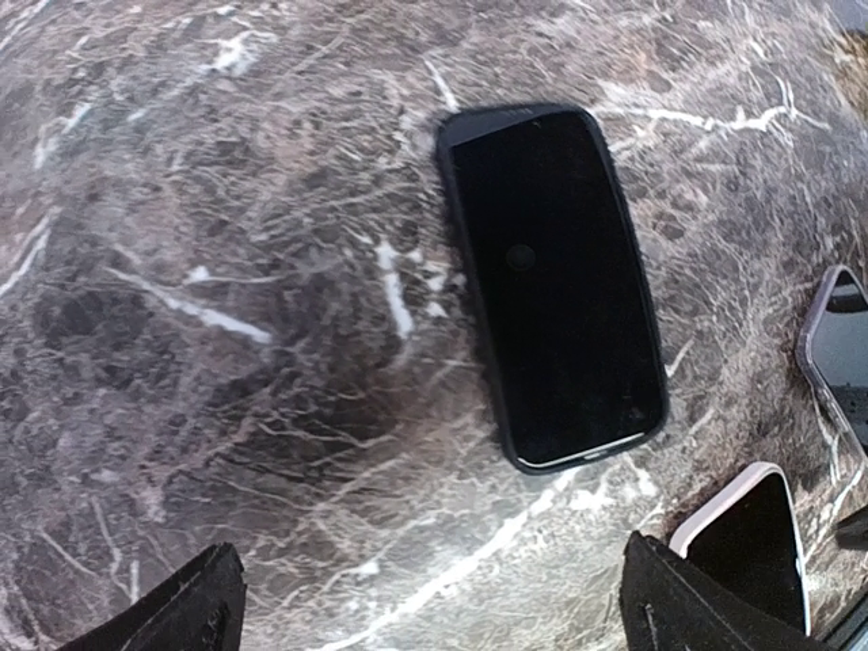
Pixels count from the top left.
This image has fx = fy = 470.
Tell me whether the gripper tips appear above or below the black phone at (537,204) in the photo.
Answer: In the photo, the gripper tips are below the black phone at (537,204).
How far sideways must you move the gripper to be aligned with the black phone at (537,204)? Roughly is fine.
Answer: Maybe 43 mm to the right.
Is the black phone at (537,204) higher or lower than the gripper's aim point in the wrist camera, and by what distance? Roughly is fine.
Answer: Moving 59 mm up aligns it.
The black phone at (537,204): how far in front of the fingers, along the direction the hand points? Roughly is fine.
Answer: I'd say 121 mm.
